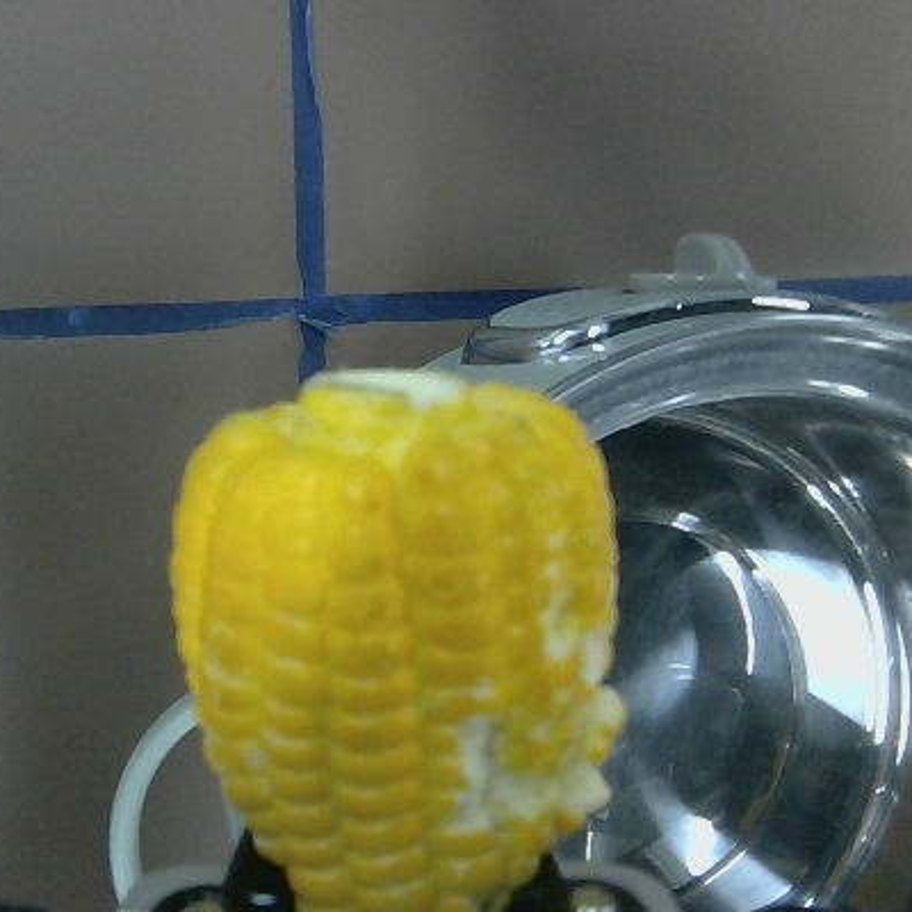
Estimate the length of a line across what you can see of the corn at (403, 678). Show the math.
Actual size ≈ 4.7 cm
Opposite edges: (190, 687), (604, 670)
Size in the image = √((604 - 190)² + (687 - 670)²) = 414 px
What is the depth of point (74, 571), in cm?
34.8
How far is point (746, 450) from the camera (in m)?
0.32
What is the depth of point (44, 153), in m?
0.34
